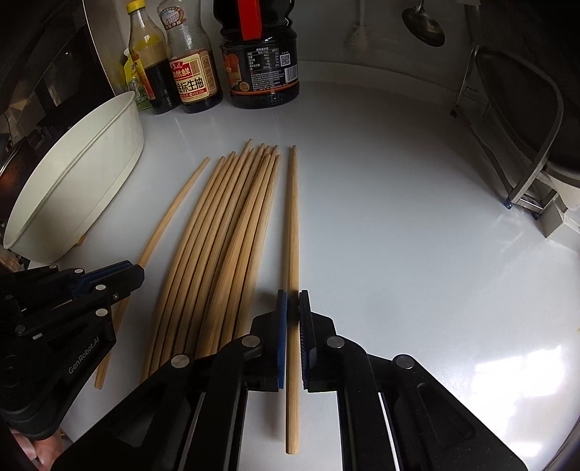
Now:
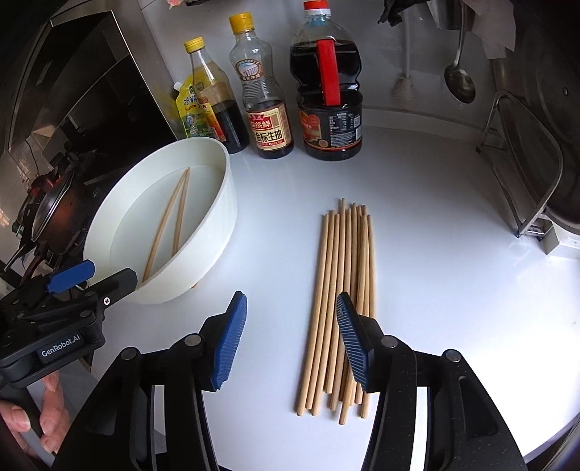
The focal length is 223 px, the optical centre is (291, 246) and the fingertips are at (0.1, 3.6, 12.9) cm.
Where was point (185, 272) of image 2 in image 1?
[63, 222]
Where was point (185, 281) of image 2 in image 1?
[65, 234]
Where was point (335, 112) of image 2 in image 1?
[254, 48]
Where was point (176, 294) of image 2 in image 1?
[61, 252]
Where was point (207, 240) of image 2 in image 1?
[82, 183]
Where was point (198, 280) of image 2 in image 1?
[81, 235]
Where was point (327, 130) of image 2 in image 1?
[246, 70]
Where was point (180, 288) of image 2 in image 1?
[63, 243]
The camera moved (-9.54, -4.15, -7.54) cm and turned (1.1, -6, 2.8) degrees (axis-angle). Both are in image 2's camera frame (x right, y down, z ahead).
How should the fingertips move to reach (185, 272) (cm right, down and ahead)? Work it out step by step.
Same point in image 1: (63, 222)
Lens distortion: too large to triangulate
Estimated depth ≈ 22.4 cm
Right of the camera ≈ -11.6 cm
Down from the camera ≈ 2.8 cm
From the fingertips = (right, down, depth) − fingertips = (-11.6, 2.8, 22.4) − (0.1, 3.6, 12.9) = (-11.7, -0.8, 9.5) cm
Between the fingers? no
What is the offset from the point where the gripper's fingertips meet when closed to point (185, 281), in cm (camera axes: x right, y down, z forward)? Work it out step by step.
Same point in image 1: (65, 234)
Lens distortion: too large to triangulate
Estimated depth ≈ 23.4 cm
Right of the camera ≈ -12.2 cm
Down from the camera ≈ 4.0 cm
From the fingertips = (right, down, depth) − fingertips = (-12.2, 4.0, 23.4) − (0.1, 3.6, 12.9) = (-12.3, 0.4, 10.5) cm
Between the fingers? no
